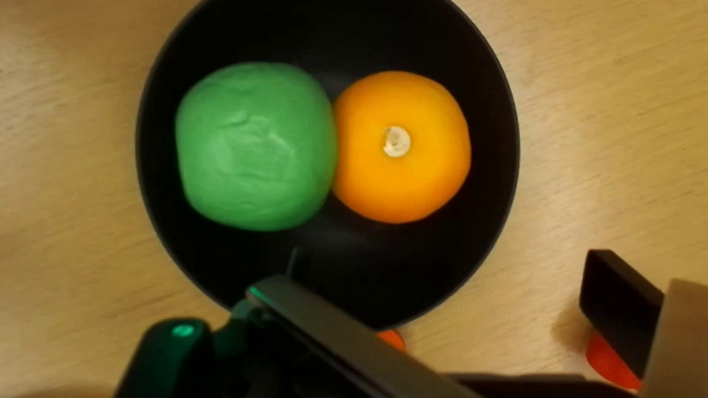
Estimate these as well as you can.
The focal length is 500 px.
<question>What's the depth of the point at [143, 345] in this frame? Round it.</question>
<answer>It's about 10 centimeters away.</answer>
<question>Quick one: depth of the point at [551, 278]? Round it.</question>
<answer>30 centimeters or so.</answer>
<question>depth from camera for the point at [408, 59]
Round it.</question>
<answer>It's about 28 centimeters away.</answer>
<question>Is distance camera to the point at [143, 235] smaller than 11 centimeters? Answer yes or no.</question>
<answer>no</answer>
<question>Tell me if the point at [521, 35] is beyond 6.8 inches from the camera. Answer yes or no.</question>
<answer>yes</answer>
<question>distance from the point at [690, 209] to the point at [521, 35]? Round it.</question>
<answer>I'd say 15 centimeters.</answer>
